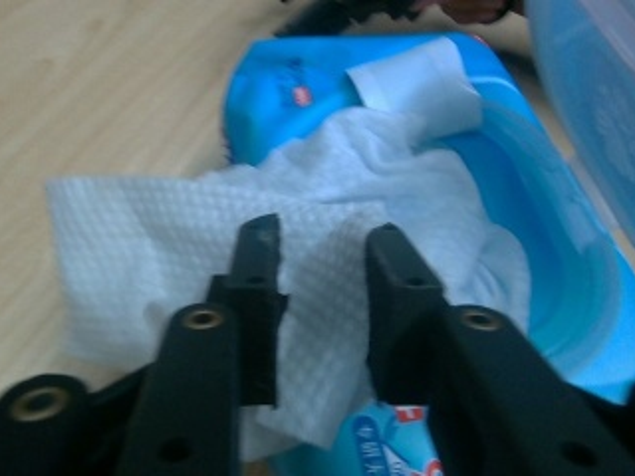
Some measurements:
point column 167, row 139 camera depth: 229 millimeters
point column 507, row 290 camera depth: 120 millimeters
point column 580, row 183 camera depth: 156 millimeters
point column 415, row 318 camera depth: 76 millimeters
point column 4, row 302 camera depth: 167 millimeters
